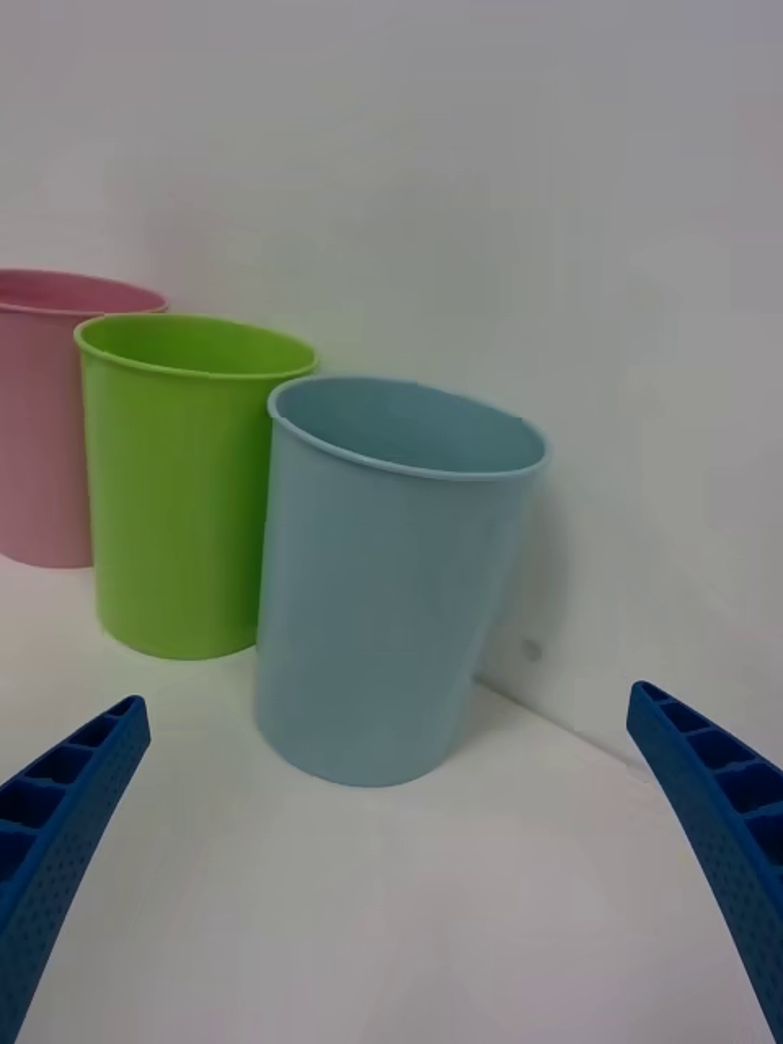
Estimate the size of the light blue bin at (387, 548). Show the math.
Physical size ≈ 26.5 cm
Edge pixels: (391, 783), (409, 382)
Size in the image = √((409 - 391)² + (783 - 382)²) = 401 px
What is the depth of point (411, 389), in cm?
44.2
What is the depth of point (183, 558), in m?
0.440
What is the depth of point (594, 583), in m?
0.445
